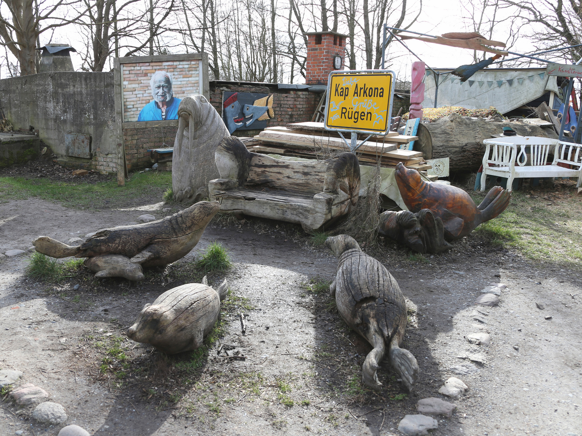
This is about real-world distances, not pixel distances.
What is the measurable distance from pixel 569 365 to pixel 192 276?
2.97m

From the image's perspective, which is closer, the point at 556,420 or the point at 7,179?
the point at 556,420

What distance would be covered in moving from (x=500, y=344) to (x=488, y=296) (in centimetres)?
78

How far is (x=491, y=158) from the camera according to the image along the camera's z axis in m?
8.36

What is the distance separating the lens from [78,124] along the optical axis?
393 inches

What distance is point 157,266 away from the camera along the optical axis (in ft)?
13.0

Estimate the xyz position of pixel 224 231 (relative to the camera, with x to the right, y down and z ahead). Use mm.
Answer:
(-856, 168, 5657)

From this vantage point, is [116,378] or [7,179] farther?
[7,179]

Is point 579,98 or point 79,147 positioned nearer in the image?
point 79,147

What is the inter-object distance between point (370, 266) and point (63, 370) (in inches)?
83.6

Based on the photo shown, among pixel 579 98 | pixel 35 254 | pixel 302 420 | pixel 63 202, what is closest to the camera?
pixel 302 420

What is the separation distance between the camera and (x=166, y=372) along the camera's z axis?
265 centimetres

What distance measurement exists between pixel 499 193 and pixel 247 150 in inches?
127

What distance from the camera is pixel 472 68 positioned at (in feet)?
28.3

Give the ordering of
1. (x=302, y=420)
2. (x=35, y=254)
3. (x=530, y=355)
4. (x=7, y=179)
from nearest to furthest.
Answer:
(x=302, y=420), (x=530, y=355), (x=35, y=254), (x=7, y=179)

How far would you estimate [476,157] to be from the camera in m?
8.47

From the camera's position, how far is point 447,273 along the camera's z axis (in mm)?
4437

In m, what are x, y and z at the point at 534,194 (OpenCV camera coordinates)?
(4.34, -0.42, 7.83)

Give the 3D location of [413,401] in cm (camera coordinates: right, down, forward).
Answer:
(70, 104, 250)

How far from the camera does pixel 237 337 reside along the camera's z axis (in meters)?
3.10

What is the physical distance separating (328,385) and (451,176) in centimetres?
728

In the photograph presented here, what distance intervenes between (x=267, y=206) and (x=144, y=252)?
1.97 metres

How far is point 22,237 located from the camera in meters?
5.16
